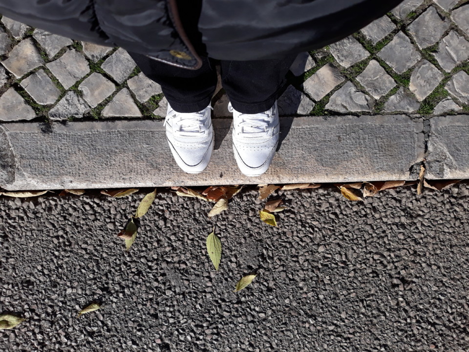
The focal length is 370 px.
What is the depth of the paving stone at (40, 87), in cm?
84.9
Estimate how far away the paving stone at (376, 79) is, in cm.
100.9
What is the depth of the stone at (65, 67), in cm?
91.2
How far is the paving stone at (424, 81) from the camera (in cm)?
93.2
